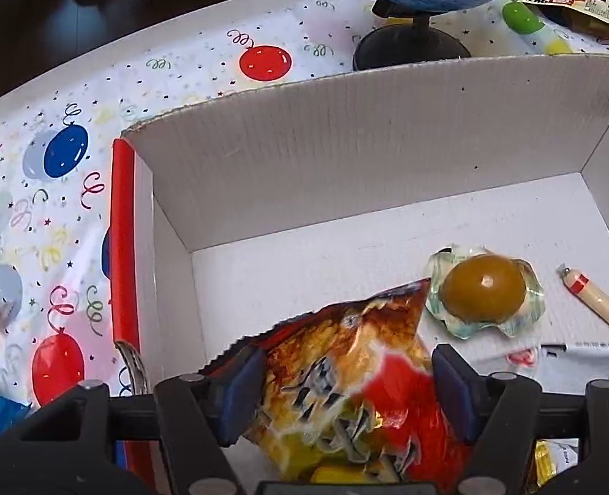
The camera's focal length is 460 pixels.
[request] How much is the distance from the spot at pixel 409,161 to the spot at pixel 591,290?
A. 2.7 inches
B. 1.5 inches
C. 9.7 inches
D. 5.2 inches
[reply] D. 5.2 inches
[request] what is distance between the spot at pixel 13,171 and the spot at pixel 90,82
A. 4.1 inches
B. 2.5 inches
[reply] A. 4.1 inches
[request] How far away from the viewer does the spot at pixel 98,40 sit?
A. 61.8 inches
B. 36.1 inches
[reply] A. 61.8 inches
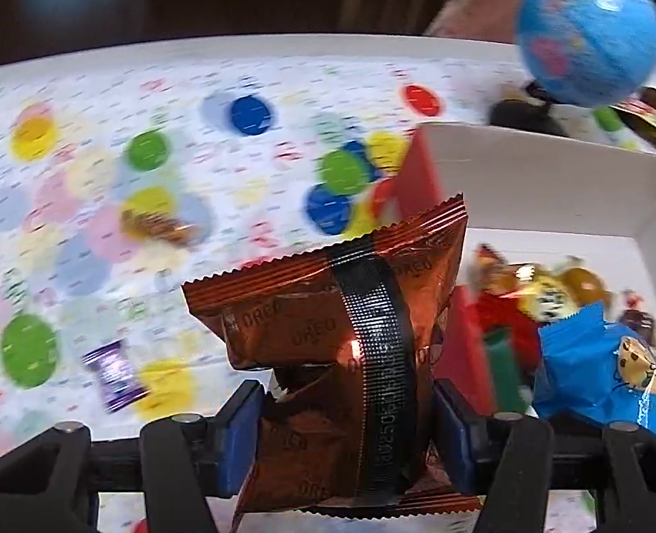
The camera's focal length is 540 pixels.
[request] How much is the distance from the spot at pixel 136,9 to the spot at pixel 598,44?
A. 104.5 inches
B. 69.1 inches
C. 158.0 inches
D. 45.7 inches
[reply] B. 69.1 inches
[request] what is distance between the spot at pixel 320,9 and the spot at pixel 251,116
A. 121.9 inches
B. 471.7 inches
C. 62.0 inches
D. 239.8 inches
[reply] C. 62.0 inches
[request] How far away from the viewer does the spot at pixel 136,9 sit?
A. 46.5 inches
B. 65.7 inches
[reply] B. 65.7 inches
